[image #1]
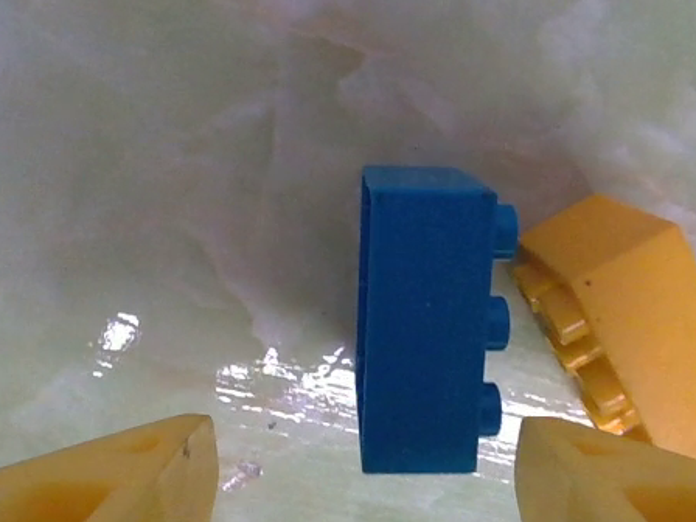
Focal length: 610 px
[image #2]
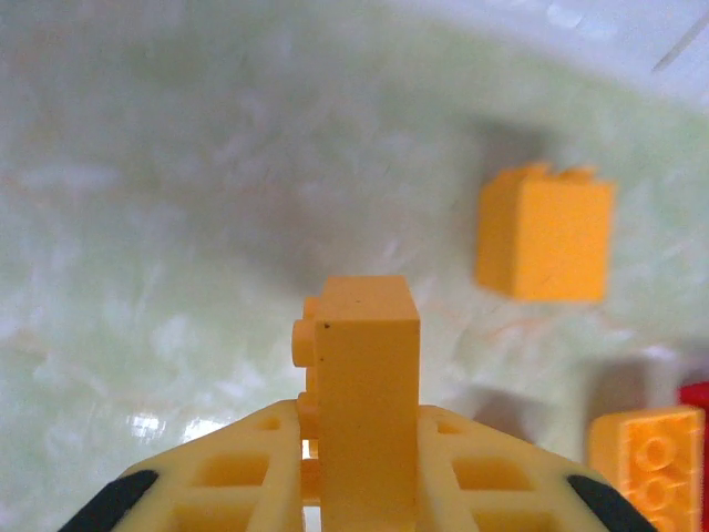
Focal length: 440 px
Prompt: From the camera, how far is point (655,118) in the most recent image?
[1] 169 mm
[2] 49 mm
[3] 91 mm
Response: 1

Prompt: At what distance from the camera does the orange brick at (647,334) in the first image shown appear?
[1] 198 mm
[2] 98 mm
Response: 2

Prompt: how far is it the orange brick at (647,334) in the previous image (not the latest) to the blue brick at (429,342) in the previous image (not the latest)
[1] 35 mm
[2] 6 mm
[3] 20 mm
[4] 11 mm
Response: 1

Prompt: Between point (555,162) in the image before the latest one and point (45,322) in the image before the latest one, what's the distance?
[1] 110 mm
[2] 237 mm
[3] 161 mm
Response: 1

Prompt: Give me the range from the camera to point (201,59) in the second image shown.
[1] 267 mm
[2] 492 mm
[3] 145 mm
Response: 3

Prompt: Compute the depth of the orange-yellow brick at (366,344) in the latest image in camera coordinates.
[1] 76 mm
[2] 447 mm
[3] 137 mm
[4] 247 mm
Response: 1

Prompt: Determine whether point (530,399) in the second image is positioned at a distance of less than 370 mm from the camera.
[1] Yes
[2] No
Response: 1

